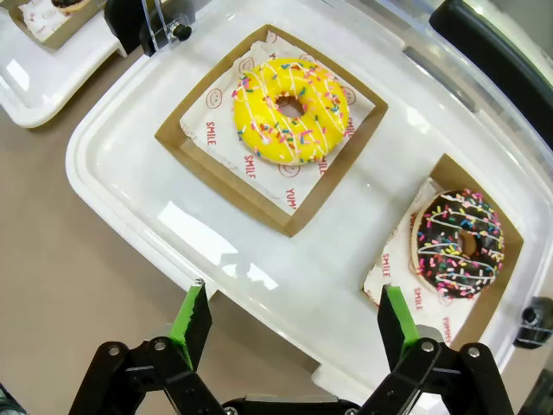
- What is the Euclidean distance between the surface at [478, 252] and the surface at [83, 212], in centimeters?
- Around 34.5 centimeters.
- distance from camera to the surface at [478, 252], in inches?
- About 9.1 inches from the camera.
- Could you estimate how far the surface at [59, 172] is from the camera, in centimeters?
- 23.9 centimeters from the camera.
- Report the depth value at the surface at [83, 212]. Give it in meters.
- Looks like 0.237 meters.
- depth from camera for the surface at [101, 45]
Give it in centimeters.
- Maybe 24.3 centimeters.
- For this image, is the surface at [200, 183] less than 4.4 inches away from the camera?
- no
